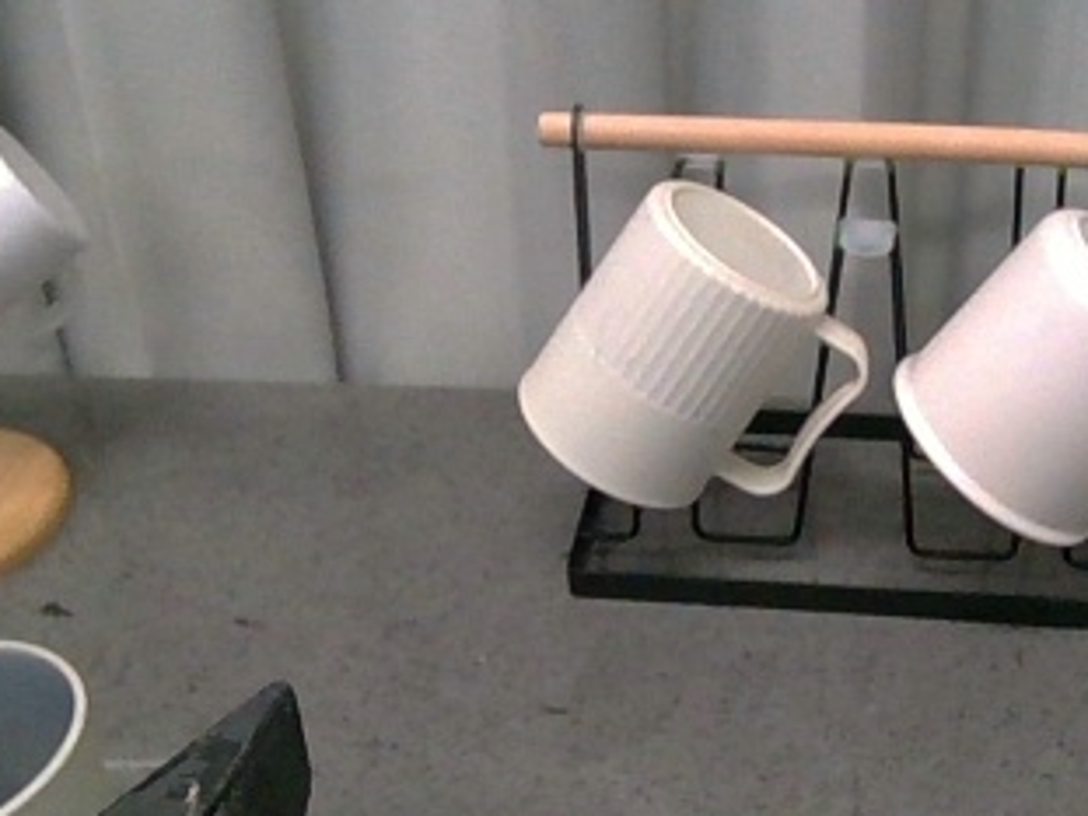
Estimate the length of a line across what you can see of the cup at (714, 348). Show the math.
Physical size ≈ 11.7 cm
Opposite edges: (611, 496), (792, 238)
Size in pixels = √((792 - 611)² + (496 - 238)²) = 315 px
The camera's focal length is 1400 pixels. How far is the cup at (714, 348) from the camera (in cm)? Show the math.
Distance from the camera = focal length × physical size / size in pixels = 1400 × 11.7 / 315 = 52.0 cm
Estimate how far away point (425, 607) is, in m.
0.554
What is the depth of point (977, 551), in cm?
57.5
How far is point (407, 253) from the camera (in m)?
0.682
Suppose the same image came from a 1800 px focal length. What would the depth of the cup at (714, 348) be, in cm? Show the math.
Distance from the camera = focal length × physical size / size in pixels = 1800 × 11.7 / 315 = 66.9 cm
